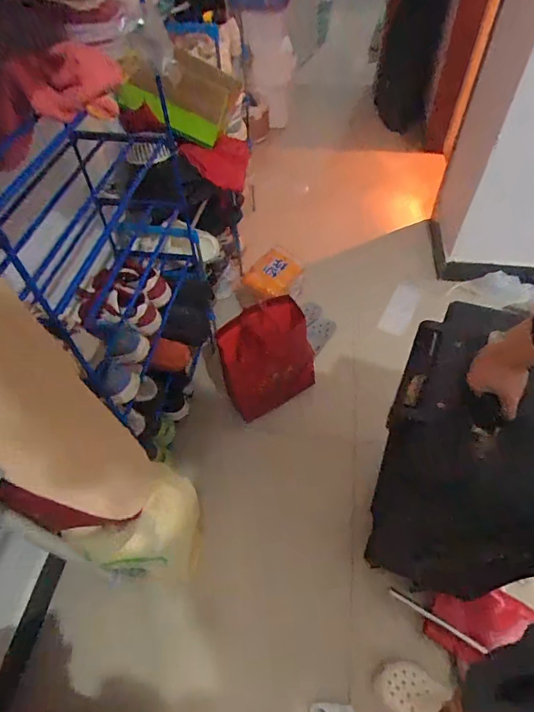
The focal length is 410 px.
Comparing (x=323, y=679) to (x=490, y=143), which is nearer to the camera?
(x=323, y=679)

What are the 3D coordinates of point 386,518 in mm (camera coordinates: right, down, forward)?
(309, 421, 1075)

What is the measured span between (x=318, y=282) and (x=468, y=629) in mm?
1216

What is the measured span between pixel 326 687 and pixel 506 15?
2091 mm

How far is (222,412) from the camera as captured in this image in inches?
54.55

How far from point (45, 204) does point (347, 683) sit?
4.589ft

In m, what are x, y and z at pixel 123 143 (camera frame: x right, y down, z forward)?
(-0.353, -0.521, 1.018)

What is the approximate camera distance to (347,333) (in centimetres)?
172.4

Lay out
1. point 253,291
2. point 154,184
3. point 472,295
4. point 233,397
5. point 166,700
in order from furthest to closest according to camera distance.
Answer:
1. point 472,295
2. point 253,291
3. point 233,397
4. point 154,184
5. point 166,700

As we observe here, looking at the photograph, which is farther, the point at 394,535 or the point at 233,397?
the point at 233,397

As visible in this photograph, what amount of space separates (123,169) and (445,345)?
92.1 cm

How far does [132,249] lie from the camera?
50.26 inches

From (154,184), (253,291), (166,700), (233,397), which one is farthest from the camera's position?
(253,291)

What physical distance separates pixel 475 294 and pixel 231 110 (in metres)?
1.228

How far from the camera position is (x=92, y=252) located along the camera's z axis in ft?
3.627

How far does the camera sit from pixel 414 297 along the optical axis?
5.755 feet

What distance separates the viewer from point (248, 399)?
1.440m

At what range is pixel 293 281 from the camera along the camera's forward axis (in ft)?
5.439

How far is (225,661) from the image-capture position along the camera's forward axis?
42.07 inches

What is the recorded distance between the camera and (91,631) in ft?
3.540

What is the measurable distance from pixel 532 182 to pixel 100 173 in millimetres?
1420

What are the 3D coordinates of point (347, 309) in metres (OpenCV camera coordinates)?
(0.336, -0.193, 1.721)
